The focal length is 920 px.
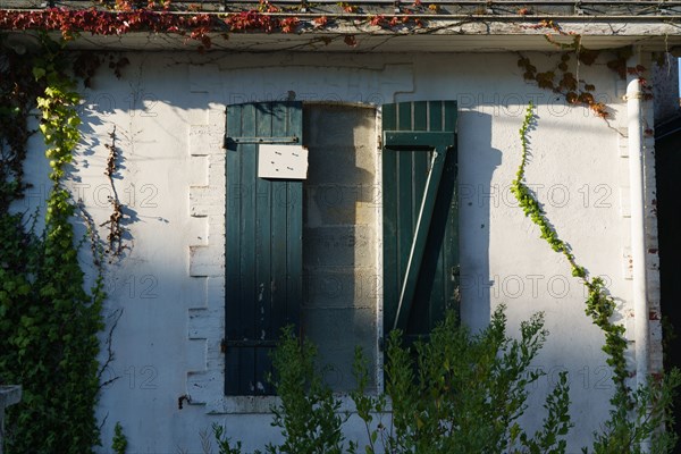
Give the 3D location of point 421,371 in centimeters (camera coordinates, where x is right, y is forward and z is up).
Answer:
(41, 461, -72)

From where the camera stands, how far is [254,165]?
6.52 metres

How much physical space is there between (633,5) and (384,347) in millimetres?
2948

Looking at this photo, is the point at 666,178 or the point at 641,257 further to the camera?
the point at 666,178

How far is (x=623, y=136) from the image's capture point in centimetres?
671

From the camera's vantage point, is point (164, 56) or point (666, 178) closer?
point (164, 56)

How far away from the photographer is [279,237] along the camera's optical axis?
21.3 feet

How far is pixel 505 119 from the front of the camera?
6.66m

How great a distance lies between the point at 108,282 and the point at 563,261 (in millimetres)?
3258

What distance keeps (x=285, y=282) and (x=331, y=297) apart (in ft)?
1.28

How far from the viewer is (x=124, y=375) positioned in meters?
6.49

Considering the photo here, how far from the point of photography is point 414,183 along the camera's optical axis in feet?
21.4

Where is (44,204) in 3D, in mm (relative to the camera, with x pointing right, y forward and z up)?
(-2099, 6535, 157)

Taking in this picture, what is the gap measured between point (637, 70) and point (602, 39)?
442 millimetres

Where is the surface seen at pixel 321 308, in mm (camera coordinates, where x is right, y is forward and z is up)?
(-135, 6641, -586)

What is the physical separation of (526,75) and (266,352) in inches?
107

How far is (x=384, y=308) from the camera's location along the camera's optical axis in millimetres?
6461

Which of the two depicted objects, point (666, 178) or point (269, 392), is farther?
point (666, 178)

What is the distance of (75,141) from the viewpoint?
21.5 feet

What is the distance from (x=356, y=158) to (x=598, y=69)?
1.90 metres

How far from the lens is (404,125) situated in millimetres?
6523
